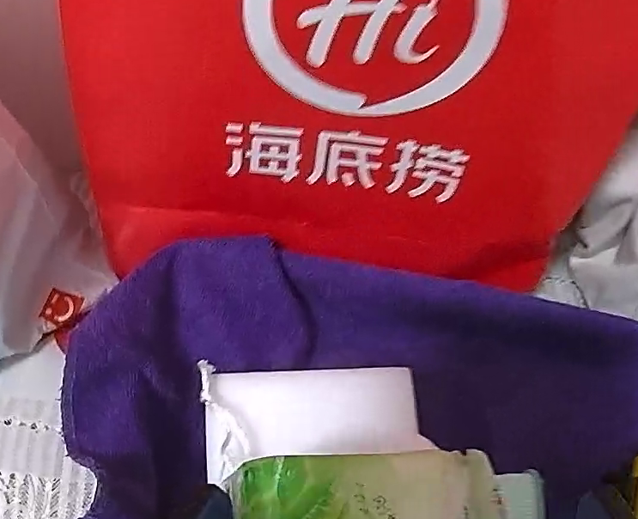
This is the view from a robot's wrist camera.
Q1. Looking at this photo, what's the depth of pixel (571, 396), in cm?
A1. 24.7 centimeters.

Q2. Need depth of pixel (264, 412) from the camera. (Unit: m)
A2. 0.183 meters.

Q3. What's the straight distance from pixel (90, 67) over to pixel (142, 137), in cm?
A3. 3.8 centimeters.

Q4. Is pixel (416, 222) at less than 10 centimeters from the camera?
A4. No.

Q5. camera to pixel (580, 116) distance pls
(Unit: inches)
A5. 7.3 inches.

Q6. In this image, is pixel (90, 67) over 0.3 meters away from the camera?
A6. No.

